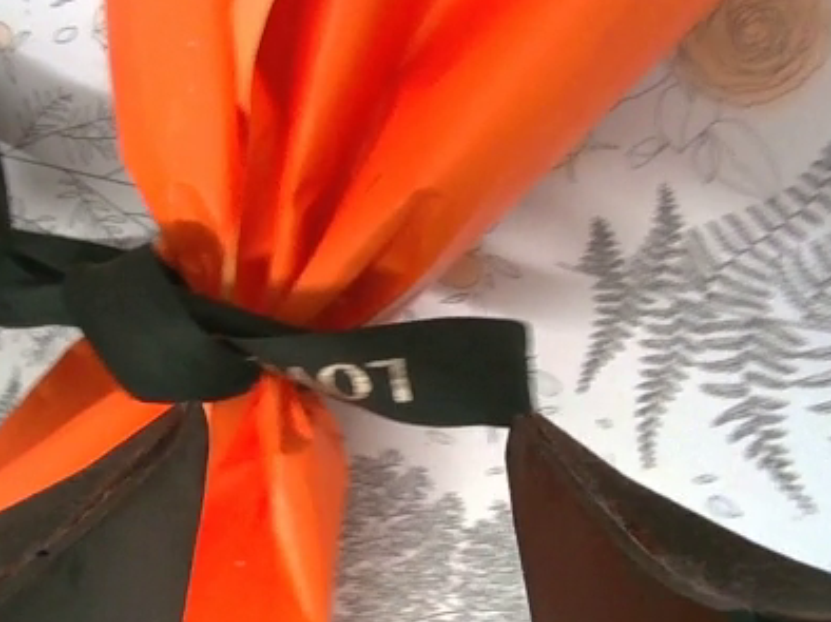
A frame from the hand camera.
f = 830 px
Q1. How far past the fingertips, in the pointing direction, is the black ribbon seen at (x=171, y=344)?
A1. approx. 3.7 centimetres

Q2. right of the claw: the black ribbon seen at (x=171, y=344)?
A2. no

